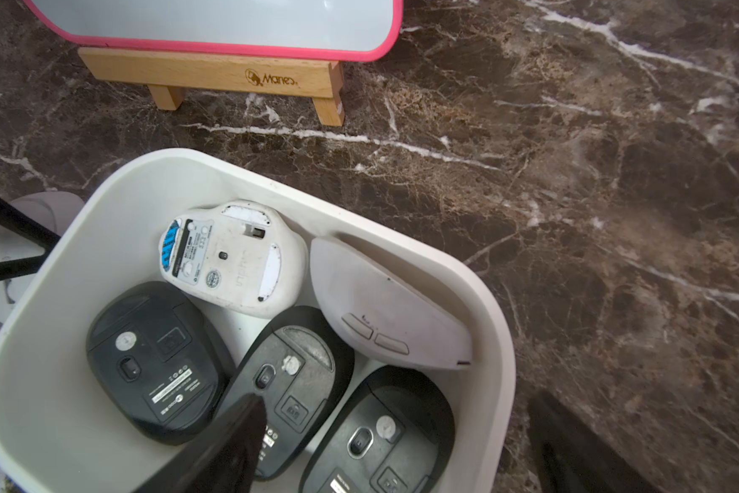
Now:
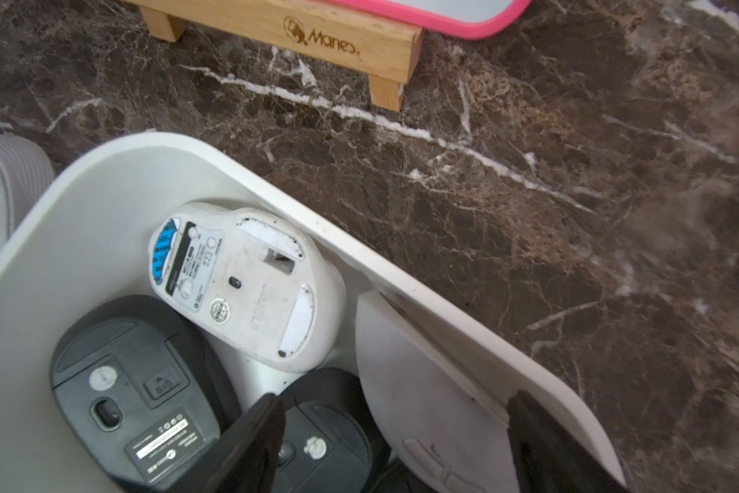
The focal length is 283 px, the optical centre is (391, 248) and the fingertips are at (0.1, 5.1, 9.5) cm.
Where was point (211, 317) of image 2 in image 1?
[207, 285]
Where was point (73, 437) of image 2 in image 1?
[102, 389]
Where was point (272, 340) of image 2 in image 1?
[253, 291]
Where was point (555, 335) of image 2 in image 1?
[484, 265]
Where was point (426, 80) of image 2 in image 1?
[360, 102]
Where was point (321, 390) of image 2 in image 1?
[291, 319]
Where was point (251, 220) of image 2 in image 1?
[232, 206]
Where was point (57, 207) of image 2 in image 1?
[94, 214]
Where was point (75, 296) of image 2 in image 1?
[104, 287]
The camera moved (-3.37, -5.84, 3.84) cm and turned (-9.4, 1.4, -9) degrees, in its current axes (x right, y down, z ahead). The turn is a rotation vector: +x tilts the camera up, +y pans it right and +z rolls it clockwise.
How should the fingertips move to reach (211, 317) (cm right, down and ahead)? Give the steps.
Same point in image 1: (207, 285)
Lens distortion: small
With the camera's turn undone = (207, 285) rotated by (9.4, -1.4, 9) degrees = (197, 209)
Parallax in y = 209 - 317 = -108 px
Pixels from centre = 209 - 248 = -39 px
Depth = (focal length × move down - pixels from centre × move ahead) / parallax = (283 × (-5.84) - (-39) × 3.84) / (-108) = (-1652.72 - (-149.76)) / (-108) = -1502.96 / (-108) = 13.9 cm
Right of the camera ≈ -8.9 cm
Down from the camera ≈ 3.2 cm
Offset = (right, down, depth) - fingertips = (-8.9, 3.2, 13.9) - (0.1, 5.1, 9.5) = (-9.0, -1.9, 4.4) cm
If I closed now, would that point be between the fingertips? no
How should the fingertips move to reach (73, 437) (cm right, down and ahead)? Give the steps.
Same point in image 1: (102, 389)
Lens distortion: small
With the camera's turn undone = (102, 389) rotated by (9.4, -1.4, 9) degrees = (89, 293)
Parallax in y = 293 - 437 = -144 px
Pixels from centre = 293 - 248 = 45 px
Depth = (focal length × move down - pixels from centre × move ahead) / parallax = (283 × (-5.84) - 45 × 3.84) / (-144) = (-1652.72 - 172.8) / (-144) = -1825.52 / (-144) = 12.7 cm
Right of the camera ≈ -14.3 cm
Down from the camera ≈ 8.0 cm
Offset = (right, down, depth) - fingertips = (-14.3, 8.0, 12.7) - (0.1, 5.1, 9.5) = (-14.4, 2.9, 3.2) cm
If I closed now, would that point be between the fingertips? no
